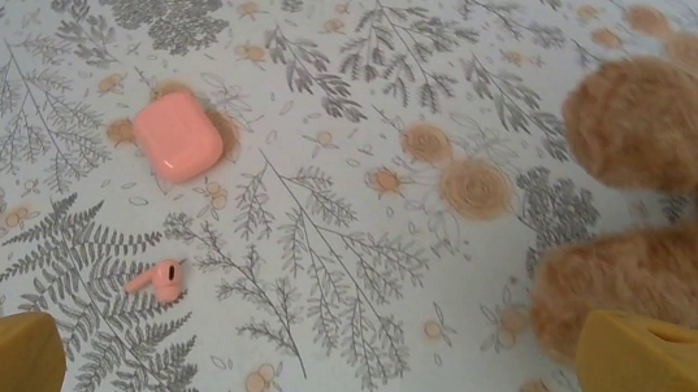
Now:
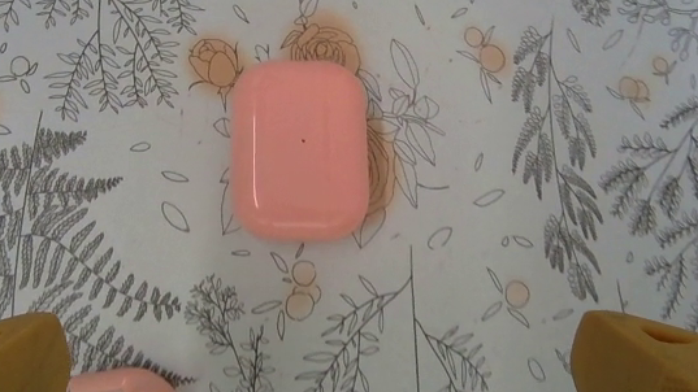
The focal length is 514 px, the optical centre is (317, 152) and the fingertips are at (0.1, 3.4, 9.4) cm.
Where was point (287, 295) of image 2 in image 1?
[210, 201]
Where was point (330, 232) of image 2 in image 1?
[209, 157]
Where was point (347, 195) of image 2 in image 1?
[207, 136]
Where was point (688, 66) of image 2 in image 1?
[355, 1]
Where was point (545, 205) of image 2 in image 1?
[316, 95]
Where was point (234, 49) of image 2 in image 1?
[127, 120]
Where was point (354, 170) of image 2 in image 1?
[204, 125]
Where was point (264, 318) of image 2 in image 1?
[205, 216]
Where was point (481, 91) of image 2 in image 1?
[257, 68]
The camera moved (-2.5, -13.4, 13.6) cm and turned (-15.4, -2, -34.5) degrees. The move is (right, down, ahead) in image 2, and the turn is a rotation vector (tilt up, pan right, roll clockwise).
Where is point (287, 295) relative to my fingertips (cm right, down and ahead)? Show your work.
In image 1: (210, 201)
Lens distortion: small
Corrected for the turn = (210, 201) rotated by (15.4, 2, 34.5) degrees = (257, 4)
Parallax in y = 4 − 295 = -291 px
Pixels from centre = 4 − 152 = -148 px
Depth = (focal length × move down − pixels from centre × move ahead) / parallax = (514 × (-13.4) − (-148) × 13.6) / (-291) = (-6887.6 − (-2012.8)) / (-291) = -4874.8 / (-291) = 16.8 cm
Right of the camera = (x − centre x) × depth / focal length = (287 − 317) × 16.8 / 514 = -1.0 cm
Down from the camera = (y − centre y) × depth / focal length = (295 − 152) × 16.8 / 514 = 4.7 cm
Offset = (right, down, depth) − fingertips = (-1.0, 4.7, 16.8) − (0.1, 3.4, 9.4) = (-1.1, 1.3, 7.4) cm
Between the fingers? no
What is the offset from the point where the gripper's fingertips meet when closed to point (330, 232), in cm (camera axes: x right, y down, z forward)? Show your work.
In image 1: (209, 157)
Lens distortion: small
Corrected for the turn = (209, 157) rotated by (15.4, 2, 34.5) degrees = (280, -36)
Parallax in y = -36 − 232 = -268 px
Pixels from centre = -36 − 152 = -188 px
Depth = (focal length × move down − pixels from centre × move ahead) / parallax = (514 × (-13.4) − (-188) × 13.6) / (-268) = (-6887.6 − (-2556.8)) / (-268) = -4330.8 / (-268) = 16.2 cm
Right of the camera = (x − centre x) × depth / focal length = (330 − 317) × 16.2 / 514 = 0.4 cm
Down from the camera = (y − centre y) × depth / focal length = (232 − 152) × 16.2 / 514 = 2.5 cm
Offset = (right, down, depth) − fingertips = (0.4, 2.5, 16.2) − (0.1, 3.4, 9.4) = (0.3, -0.9, 6.8) cm
Between the fingers? no
